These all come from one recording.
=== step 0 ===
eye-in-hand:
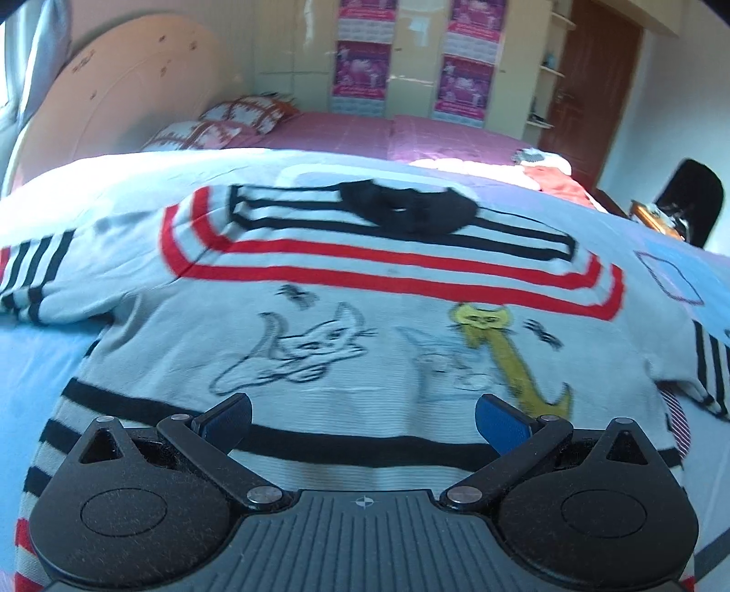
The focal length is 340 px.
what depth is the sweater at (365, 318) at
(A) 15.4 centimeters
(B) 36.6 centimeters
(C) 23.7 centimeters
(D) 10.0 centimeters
C
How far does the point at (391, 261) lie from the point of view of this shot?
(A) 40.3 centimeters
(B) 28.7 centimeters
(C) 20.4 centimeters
B
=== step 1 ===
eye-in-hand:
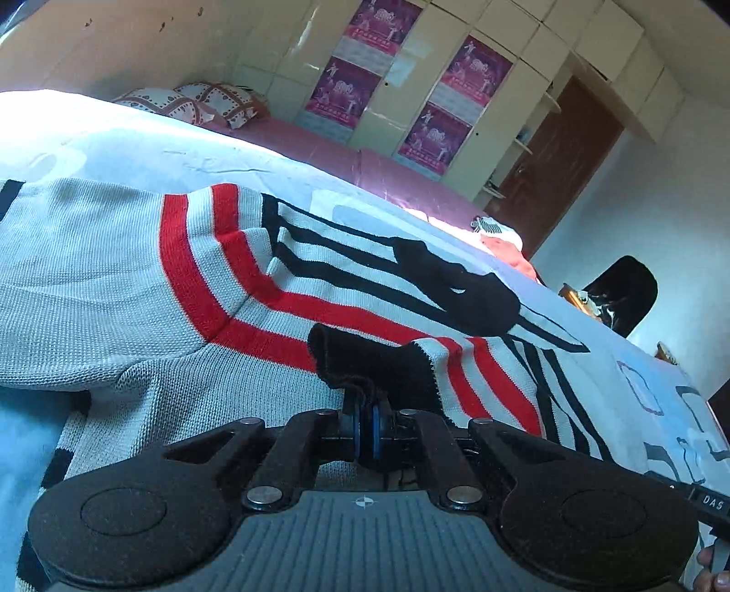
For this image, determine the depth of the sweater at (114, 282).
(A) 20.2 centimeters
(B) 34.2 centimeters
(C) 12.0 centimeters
C
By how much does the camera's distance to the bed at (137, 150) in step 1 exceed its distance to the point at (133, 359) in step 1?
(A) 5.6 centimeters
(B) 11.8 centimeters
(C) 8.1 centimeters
B
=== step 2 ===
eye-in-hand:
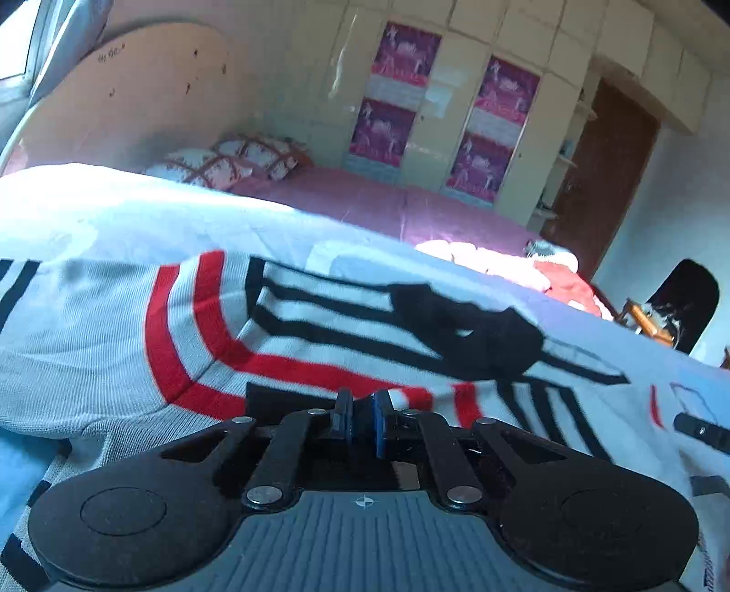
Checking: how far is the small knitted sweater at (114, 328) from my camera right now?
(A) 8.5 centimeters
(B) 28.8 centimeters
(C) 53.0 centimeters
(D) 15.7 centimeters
D
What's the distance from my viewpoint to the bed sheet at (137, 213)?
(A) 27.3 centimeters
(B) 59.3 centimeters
A
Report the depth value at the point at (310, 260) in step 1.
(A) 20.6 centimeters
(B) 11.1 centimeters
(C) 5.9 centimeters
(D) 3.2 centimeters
A
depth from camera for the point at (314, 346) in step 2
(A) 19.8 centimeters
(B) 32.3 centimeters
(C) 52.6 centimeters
A
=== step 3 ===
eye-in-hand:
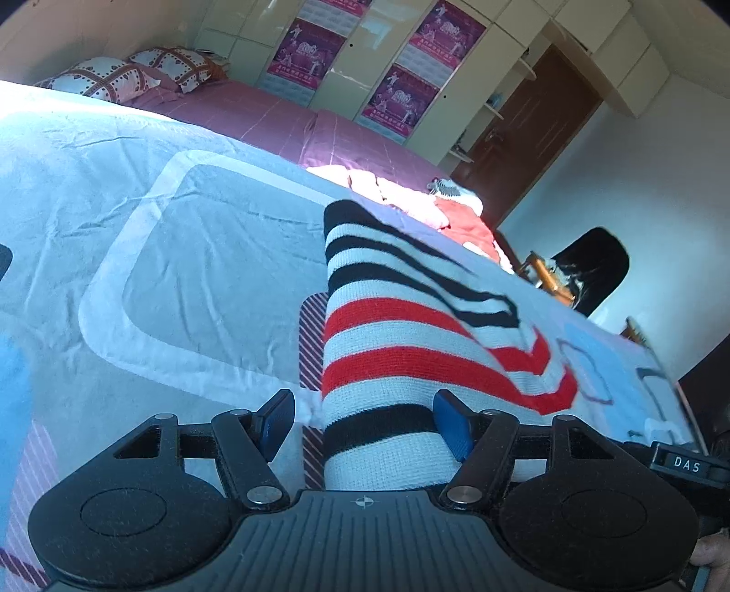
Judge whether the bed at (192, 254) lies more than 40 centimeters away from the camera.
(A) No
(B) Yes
A
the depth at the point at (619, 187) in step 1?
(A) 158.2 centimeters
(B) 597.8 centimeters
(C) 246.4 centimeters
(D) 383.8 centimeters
C
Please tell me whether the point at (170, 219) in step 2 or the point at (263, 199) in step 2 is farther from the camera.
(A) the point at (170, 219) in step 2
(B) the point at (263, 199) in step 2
B
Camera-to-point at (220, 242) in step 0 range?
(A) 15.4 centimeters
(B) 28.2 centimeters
B
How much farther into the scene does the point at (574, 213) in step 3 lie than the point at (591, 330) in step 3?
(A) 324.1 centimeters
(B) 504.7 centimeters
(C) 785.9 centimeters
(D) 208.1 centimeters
D
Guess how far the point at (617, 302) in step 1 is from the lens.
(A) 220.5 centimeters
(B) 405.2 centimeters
A
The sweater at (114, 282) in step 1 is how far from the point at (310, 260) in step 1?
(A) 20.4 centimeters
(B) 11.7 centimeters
B
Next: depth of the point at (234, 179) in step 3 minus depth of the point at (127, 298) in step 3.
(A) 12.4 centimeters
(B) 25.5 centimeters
A
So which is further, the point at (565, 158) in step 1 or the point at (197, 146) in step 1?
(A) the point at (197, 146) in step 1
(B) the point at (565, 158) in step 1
B
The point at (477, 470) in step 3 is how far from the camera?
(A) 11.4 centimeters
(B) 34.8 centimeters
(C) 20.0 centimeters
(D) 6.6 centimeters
D
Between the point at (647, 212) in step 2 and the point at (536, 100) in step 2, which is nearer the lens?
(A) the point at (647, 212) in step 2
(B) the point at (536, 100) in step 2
B
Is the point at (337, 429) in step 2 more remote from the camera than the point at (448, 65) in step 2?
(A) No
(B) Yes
A
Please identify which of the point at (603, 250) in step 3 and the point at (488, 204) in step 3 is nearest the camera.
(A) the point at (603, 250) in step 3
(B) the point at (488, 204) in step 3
A
